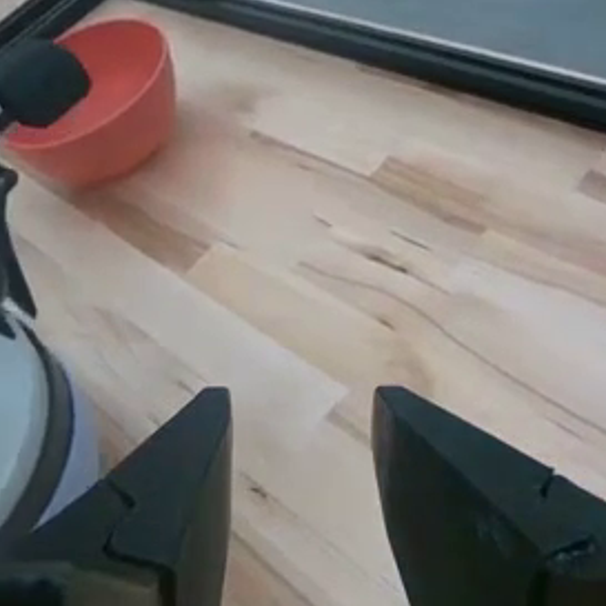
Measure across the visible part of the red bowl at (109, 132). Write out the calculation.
Physical span ≈ 14.6 cm
Opposite edges: (60, 182), (150, 24)
Span in pixels = sqrt((150 - 60)^2 + (182 - 24)^2) = 182 px
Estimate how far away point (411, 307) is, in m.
0.412
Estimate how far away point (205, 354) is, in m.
0.442
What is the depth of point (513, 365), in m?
0.370
